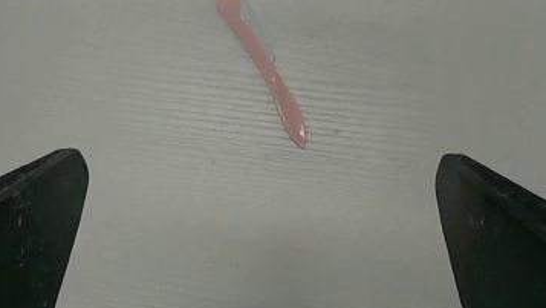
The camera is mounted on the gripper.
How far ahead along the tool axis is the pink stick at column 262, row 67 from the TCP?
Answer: Approximately 0.157 m
